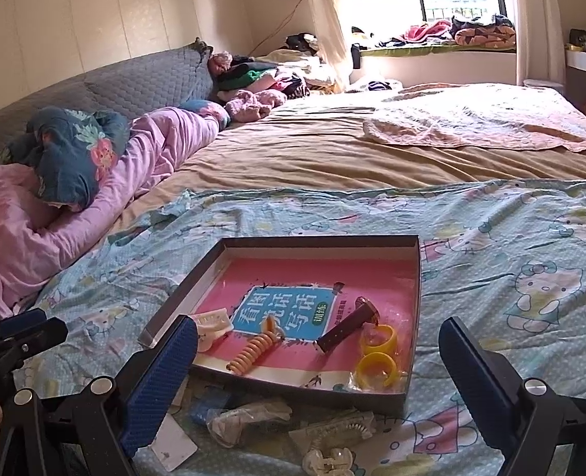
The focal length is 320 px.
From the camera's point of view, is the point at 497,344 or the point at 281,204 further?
the point at 281,204

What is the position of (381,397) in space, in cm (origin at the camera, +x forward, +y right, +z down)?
(21.9, 6.7, 12.6)

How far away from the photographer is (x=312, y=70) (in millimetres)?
2230

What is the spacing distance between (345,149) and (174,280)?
1.901 feet

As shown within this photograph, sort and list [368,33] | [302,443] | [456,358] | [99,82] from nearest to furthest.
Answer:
1. [456,358]
2. [302,443]
3. [99,82]
4. [368,33]

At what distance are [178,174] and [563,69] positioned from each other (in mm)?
2858

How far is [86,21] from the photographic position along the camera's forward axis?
1.29m

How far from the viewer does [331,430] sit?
0.22m

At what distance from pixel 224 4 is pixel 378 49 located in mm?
1505

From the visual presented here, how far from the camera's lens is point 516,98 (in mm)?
1000

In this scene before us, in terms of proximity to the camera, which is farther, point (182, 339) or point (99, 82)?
point (99, 82)

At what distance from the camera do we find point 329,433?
0.22 meters

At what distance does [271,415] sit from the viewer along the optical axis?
0.24 m

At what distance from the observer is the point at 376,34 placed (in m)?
2.60

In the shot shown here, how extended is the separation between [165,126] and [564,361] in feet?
4.18

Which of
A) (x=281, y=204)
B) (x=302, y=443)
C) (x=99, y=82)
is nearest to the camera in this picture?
(x=302, y=443)

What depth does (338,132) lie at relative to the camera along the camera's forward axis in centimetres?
102.0

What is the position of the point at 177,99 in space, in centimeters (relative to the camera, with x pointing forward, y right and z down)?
(181.6, -76.0, -88.5)

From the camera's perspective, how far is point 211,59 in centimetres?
205.2

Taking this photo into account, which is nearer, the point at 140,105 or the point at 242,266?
the point at 242,266

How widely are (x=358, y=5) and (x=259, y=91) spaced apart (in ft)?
5.85

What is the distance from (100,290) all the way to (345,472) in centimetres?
53.9

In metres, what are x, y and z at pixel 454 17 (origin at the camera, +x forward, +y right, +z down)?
(2.047, 1.397, -1.984)
